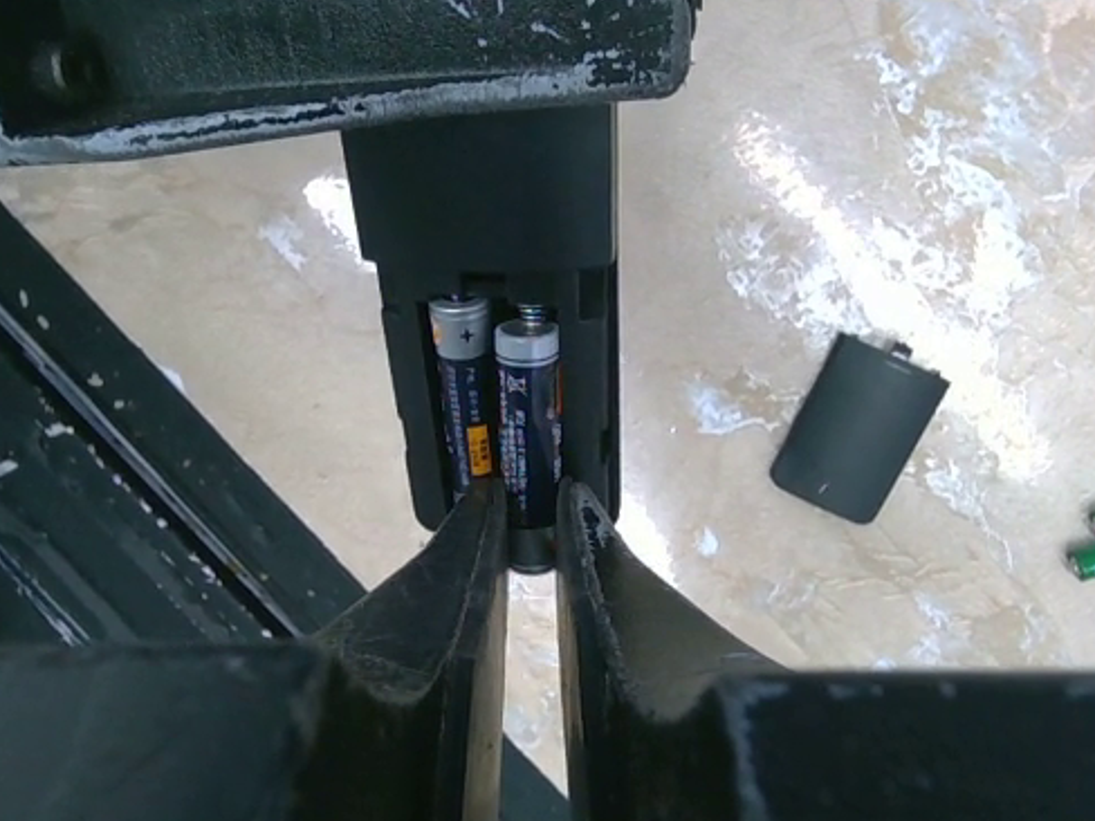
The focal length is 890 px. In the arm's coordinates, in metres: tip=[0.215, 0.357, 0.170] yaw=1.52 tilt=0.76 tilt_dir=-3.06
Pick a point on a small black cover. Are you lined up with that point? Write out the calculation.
Small black cover: pixel (869, 407)
Spot straight below the gripper: (532, 498)
Error right in the image ≈ 0.090 m
Error up in the image ≈ -0.004 m
Image right, in the arm's axes = (cos(yaw), sin(yaw)) = (cos(1.52), sin(1.52)) = (0.051, 0.999)
Image up, in the arm's axes = (-sin(yaw), cos(yaw)) = (-0.999, 0.051)
Move = error right · image right + error up · image up = 0.090 · (0.051, 0.999) + (-0.004) · (-0.999, 0.051) = (0.009, 0.090) m
Goal = tip + move = (0.215, 0.357) + (0.009, 0.090) = (0.224, 0.447) m
Length of the move = √(0.009² + 0.090²) = 0.090 m
Lined up (within 0.02 m)? 0.090 ≥ 0.02, so no
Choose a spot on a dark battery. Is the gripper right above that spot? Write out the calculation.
Dark battery: pixel (526, 344)
Spot straight below the gripper: (532, 498)
Error right in the image ≈ 0.002 m
Error up in the image ≈ 0.027 m
Image right, in the arm's axes = (cos(yaw), sin(yaw)) = (cos(1.52), sin(1.52)) = (0.051, 0.999)
Image up, in the arm's axes = (-sin(yaw), cos(yaw)) = (-0.999, 0.051)
Move = error right · image right + error up · image up = 0.002 · (0.051, 0.999) + 0.027 · (-0.999, 0.051) = (-0.027, 0.003) m
Goal = tip + move = (0.215, 0.357) + (-0.027, 0.003) = (0.188, 0.360) m
Length of the move = √((-0.027)² + 0.003²) = 0.027 m
Lined up (within 0.02 m)? 0.027 ≥ 0.02, so no
